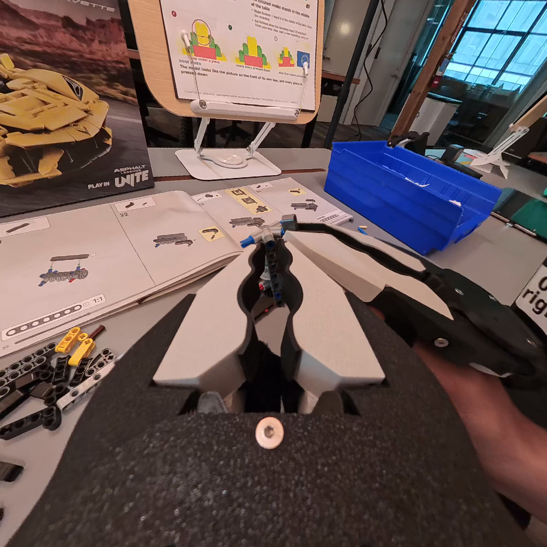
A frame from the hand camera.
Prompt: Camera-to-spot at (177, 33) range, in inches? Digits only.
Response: 13

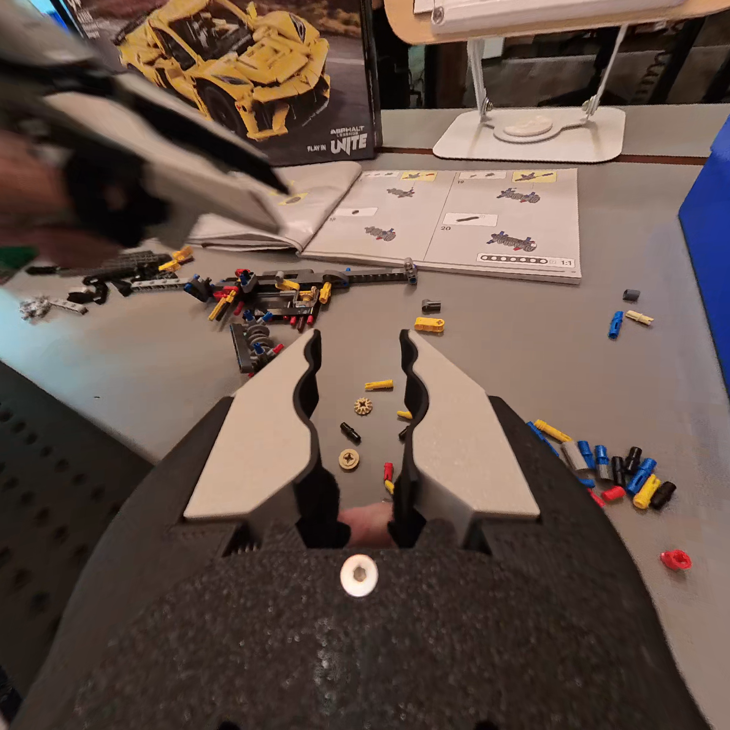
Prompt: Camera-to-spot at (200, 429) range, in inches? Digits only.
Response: 3

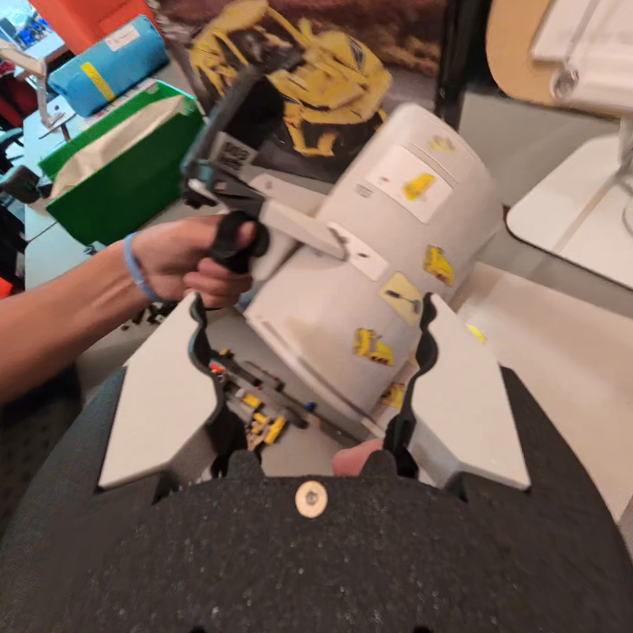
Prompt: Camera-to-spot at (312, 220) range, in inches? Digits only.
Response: 7

